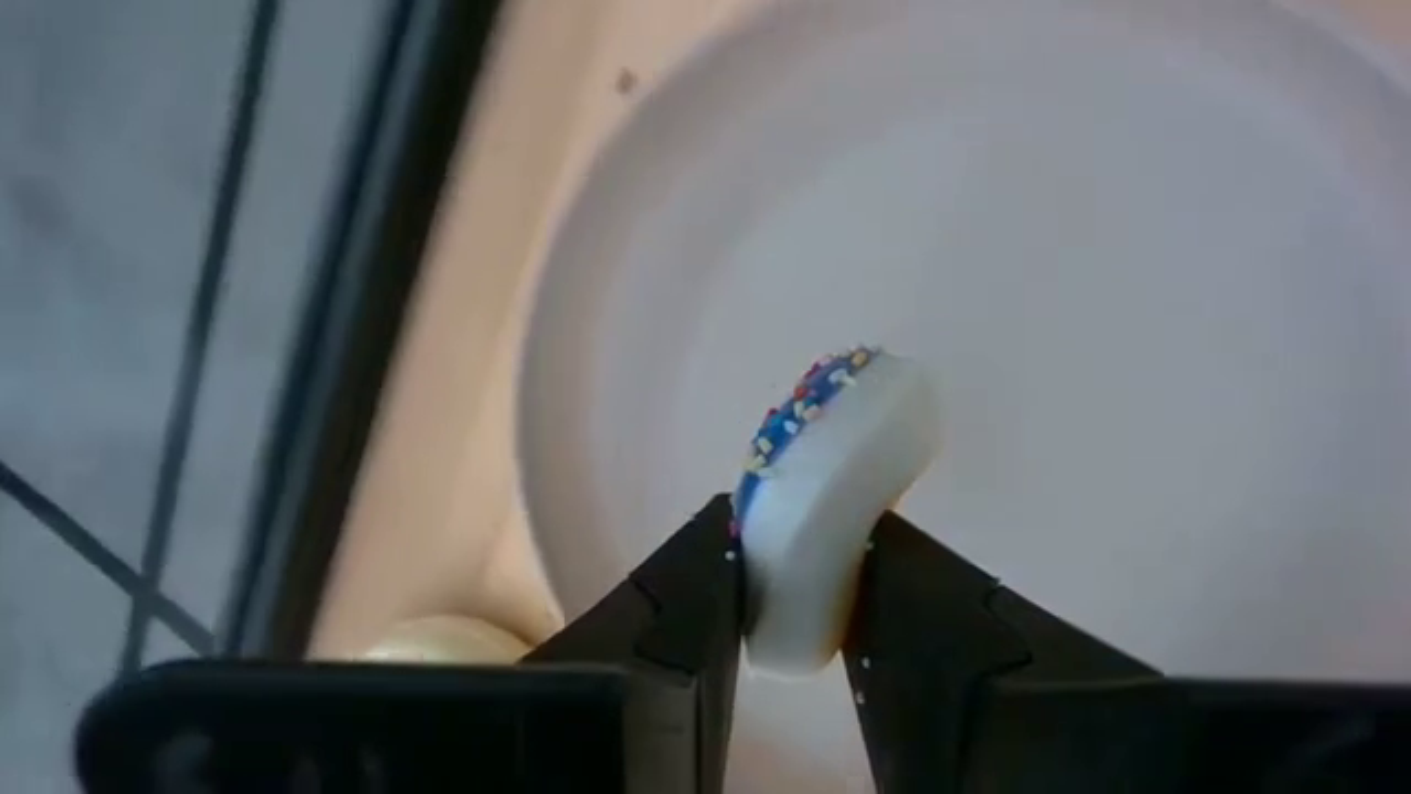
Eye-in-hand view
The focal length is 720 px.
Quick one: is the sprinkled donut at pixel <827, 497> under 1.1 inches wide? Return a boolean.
true
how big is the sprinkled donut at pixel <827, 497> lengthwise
1.6 inches
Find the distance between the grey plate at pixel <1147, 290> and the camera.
5.1 inches
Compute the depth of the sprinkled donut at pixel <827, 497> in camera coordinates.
3.4 inches
